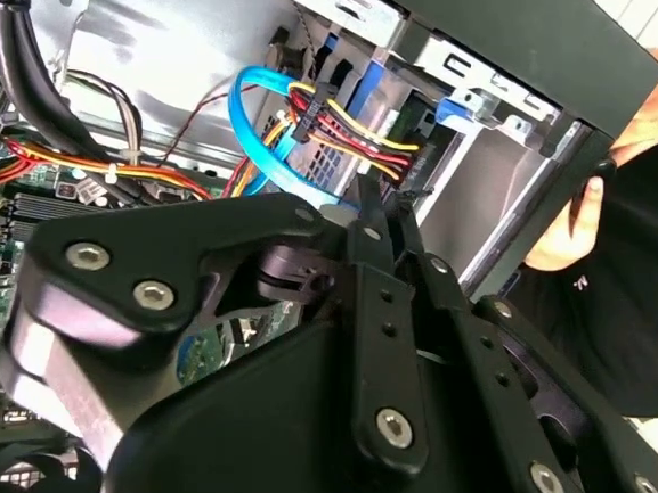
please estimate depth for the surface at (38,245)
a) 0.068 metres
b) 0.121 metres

a) 0.068 metres

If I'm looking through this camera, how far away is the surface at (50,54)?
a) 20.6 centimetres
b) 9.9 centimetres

a) 20.6 centimetres

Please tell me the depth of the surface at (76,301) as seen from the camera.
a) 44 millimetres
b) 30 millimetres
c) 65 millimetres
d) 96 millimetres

c) 65 millimetres

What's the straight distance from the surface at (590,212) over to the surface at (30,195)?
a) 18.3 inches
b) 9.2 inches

a) 18.3 inches

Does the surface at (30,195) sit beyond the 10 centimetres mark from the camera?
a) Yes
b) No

a) Yes

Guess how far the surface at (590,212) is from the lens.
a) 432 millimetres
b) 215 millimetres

a) 432 millimetres

